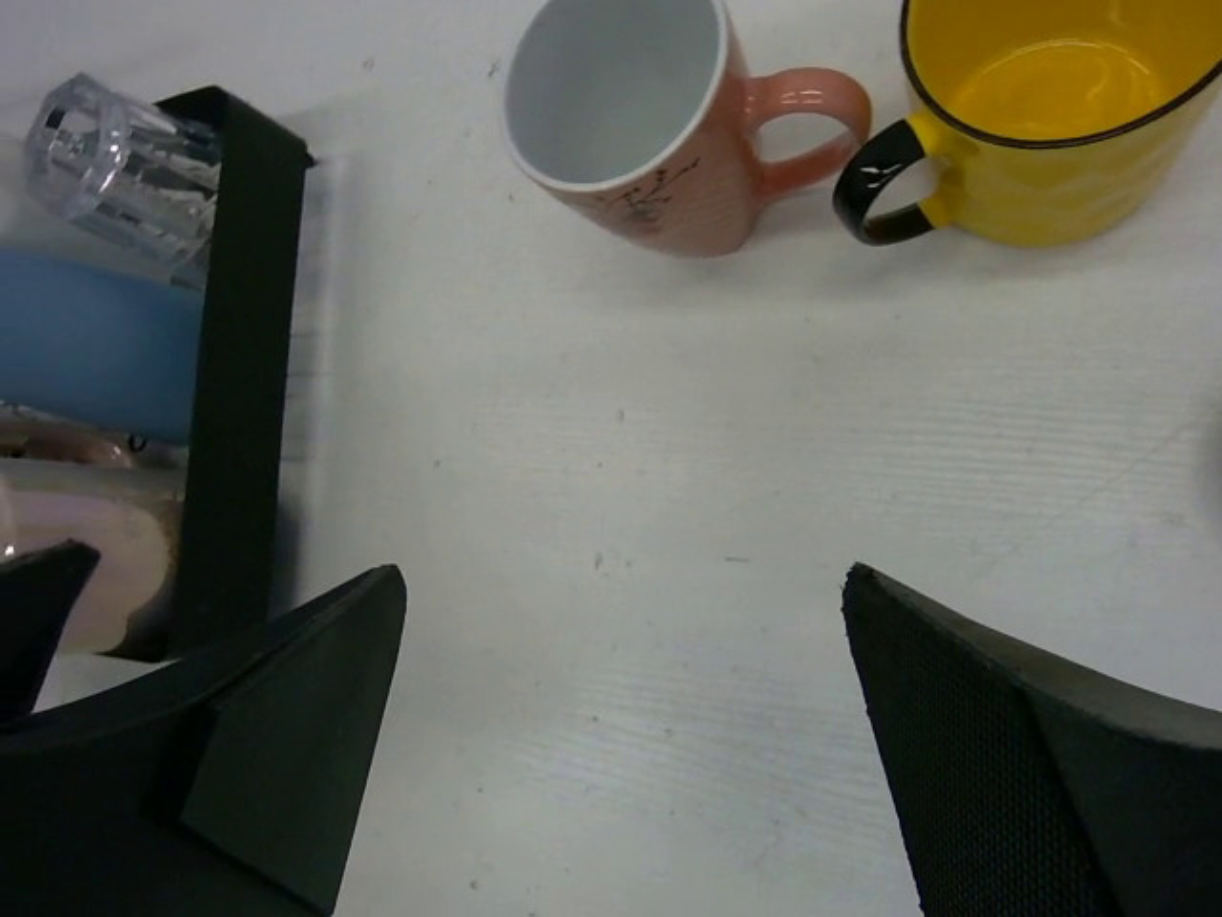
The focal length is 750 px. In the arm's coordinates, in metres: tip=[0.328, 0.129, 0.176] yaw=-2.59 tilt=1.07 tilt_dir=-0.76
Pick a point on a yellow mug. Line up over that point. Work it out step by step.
Yellow mug: at (1051, 104)
Where the gripper would land: (799, 567)
Gap right in the picture: about 0.099 m
Gap up in the picture: about 0.165 m
Picture right, in the arm's axes = (cos(yaw), sin(yaw)) = (cos(-2.59), sin(-2.59)) = (-0.852, -0.524)
Picture up, in the arm's axes = (-sin(yaw), cos(yaw)) = (0.524, -0.852)
Move = gap right * picture right + gap up * picture up = 0.099 * (-0.852, -0.524) + 0.165 * (0.524, -0.852) = (0.002, -0.192) m
Goal = tip + move = (0.328, 0.129) + (0.002, -0.192) = (0.330, -0.063) m
Length of the move = sqrt(0.002^2 + (-0.192)^2) = 0.192 m
Lined up to begin with (within 0.02 m)? 0.192 >= 0.02, so no
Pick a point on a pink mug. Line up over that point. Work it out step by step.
Pink mug: at (640, 115)
Where the gripper would land: (799, 567)
Gap right in the picture: about -0.033 m
Gap up in the picture: about 0.158 m
Picture right, in the arm's axes = (cos(yaw), sin(yaw)) = (cos(-2.59), sin(-2.59)) = (-0.852, -0.524)
Picture up, in the arm's axes = (-sin(yaw), cos(yaw)) = (0.524, -0.852)
Move = gap right * picture right + gap up * picture up = -0.033 * (-0.852, -0.524) + 0.158 * (0.524, -0.852) = (0.111, -0.117) m
Goal = tip + move = (0.328, 0.129) + (0.111, -0.117) = (0.439, 0.012) m
Length of the move = sqrt(0.111^2 + (-0.117)^2) = 0.161 m
Lined up to begin with (within 0.02 m)? 0.161 >= 0.02, so no
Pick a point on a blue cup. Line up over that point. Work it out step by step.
Blue cup: at (86, 344)
Where the gripper would land: (799, 567)
Gap right in the picture: about -0.287 m
Gap up in the picture: about 0.099 m
Picture right, in the arm's axes = (cos(yaw), sin(yaw)) = (cos(-2.59), sin(-2.59)) = (-0.852, -0.524)
Picture up, in the arm's axes = (-sin(yaw), cos(yaw)) = (0.524, -0.852)
Move = gap right * picture right + gap up * picture up = -0.287 * (-0.852, -0.524) + 0.099 * (0.524, -0.852) = (0.296, 0.066) m
Goal = tip + move = (0.328, 0.129) + (0.296, 0.066) = (0.624, 0.195) m
Length of the move = sqrt(0.296^2 + 0.066^2) = 0.303 m
Lined up to begin with (within 0.02 m)? 0.303 >= 0.02, so no
